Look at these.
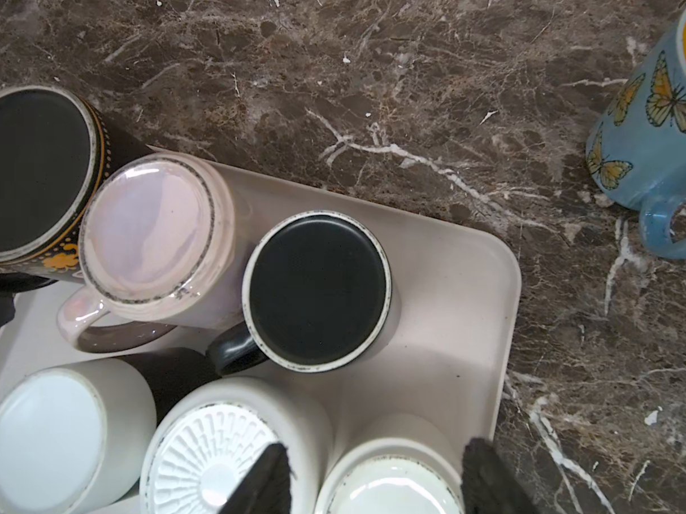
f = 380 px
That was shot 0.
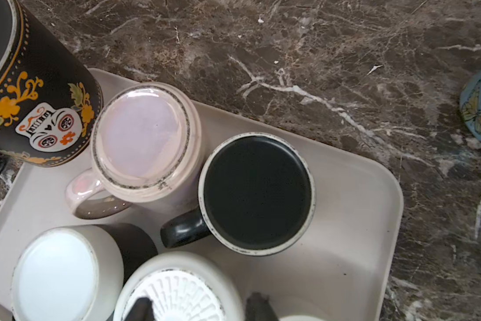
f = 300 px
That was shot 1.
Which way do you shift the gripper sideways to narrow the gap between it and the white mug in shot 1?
Left

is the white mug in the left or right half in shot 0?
Left

